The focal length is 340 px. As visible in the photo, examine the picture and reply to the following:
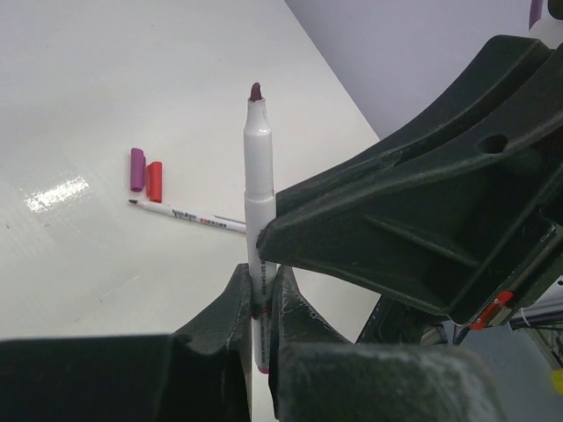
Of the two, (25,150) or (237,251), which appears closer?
(25,150)

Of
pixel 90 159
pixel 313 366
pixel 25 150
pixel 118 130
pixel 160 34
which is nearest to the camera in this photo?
pixel 313 366

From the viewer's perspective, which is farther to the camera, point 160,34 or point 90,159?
point 160,34

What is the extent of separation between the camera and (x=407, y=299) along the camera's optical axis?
0.131 m

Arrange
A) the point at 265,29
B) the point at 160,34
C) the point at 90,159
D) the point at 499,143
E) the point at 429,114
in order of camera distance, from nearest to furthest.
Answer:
the point at 499,143
the point at 429,114
the point at 90,159
the point at 160,34
the point at 265,29

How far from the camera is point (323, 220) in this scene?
11.2 cm

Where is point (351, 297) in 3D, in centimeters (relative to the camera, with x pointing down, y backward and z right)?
(10.9, -44.4, 8.5)

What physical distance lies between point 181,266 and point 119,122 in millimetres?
154

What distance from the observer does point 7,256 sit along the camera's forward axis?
23.6 centimetres

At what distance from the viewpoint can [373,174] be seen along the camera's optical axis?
0.398 ft

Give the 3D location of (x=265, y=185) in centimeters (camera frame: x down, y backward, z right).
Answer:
(-0.9, -10.2, -0.6)

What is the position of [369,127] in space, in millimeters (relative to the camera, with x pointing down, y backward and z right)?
(-168, -666, 162)

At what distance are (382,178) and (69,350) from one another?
9.7 centimetres

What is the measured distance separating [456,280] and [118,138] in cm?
31.3

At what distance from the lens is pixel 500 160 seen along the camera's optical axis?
0.341 ft

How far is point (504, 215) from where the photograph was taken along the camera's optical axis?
11.8cm

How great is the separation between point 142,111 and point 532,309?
774 mm

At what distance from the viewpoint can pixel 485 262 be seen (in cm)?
12.3

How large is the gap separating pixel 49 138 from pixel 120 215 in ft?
0.281

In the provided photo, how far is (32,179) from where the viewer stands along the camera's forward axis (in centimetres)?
26.5

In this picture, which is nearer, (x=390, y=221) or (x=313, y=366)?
(x=313, y=366)

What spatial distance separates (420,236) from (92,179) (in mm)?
278

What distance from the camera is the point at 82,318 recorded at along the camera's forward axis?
0.249 meters
